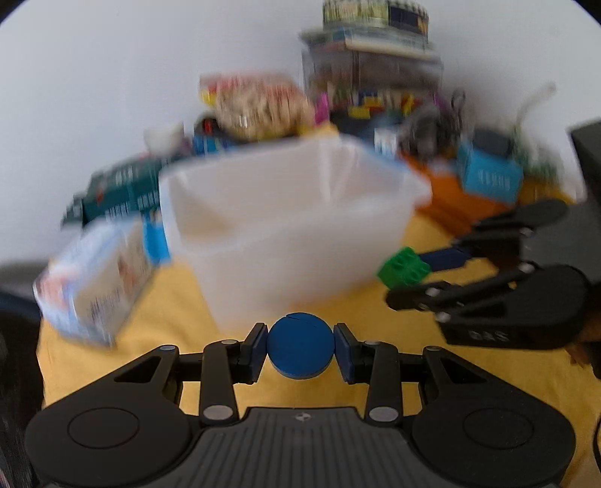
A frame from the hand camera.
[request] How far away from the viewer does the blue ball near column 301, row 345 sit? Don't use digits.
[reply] fourteen centimetres
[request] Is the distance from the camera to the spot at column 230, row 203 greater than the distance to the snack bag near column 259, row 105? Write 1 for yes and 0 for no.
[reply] 0
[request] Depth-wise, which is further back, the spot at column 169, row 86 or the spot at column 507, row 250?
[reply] the spot at column 169, row 86
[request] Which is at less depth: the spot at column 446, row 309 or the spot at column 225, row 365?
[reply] the spot at column 225, row 365
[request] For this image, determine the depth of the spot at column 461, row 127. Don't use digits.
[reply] forty-six centimetres
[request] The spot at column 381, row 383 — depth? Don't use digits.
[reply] seven centimetres
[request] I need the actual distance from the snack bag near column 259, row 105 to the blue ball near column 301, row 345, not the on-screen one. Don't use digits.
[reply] fifty-five centimetres
